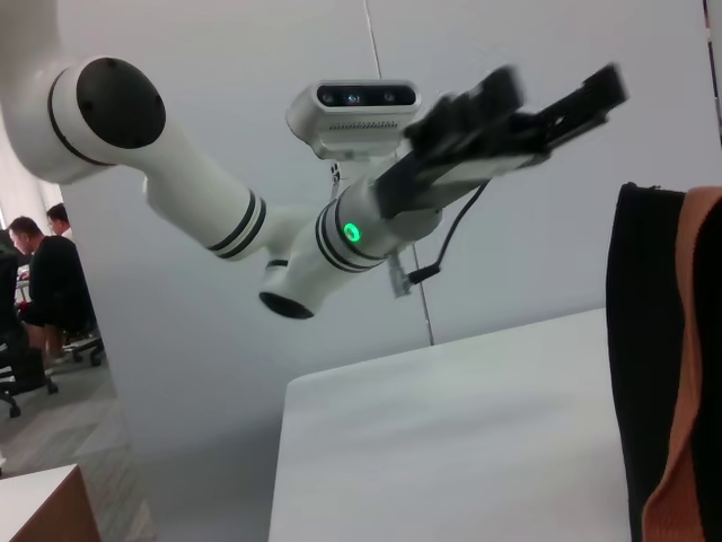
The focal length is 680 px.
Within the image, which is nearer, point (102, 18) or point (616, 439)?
point (616, 439)

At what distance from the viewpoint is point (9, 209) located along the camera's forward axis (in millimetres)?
4311

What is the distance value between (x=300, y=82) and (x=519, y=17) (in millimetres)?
268

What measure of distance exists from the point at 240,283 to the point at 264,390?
13.9cm

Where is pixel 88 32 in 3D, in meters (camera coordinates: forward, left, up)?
(0.762, 0.310, 0.266)

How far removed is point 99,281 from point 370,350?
0.337 m

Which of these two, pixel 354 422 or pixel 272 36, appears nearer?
pixel 354 422

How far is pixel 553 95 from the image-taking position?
827mm

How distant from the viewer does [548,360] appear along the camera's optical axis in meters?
0.731

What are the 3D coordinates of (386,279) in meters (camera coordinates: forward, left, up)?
(0.849, -0.022, -0.009)

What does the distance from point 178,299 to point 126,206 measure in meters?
0.126

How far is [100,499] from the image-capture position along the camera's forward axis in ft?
7.307

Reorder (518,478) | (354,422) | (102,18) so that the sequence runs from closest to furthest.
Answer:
1. (518,478)
2. (354,422)
3. (102,18)

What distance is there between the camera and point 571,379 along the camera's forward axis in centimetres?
66.3

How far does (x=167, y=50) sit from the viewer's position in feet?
2.539

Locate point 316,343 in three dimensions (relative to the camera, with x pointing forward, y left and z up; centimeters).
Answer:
(85.7, 6.6, -9.0)

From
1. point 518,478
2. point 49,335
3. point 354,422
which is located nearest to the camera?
point 518,478

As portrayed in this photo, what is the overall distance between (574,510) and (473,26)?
568 mm

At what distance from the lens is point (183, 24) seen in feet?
2.528

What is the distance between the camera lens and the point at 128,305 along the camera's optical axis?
826 millimetres

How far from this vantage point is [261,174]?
81.0 cm

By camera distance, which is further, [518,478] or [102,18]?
[102,18]

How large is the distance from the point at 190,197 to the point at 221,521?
0.538 metres
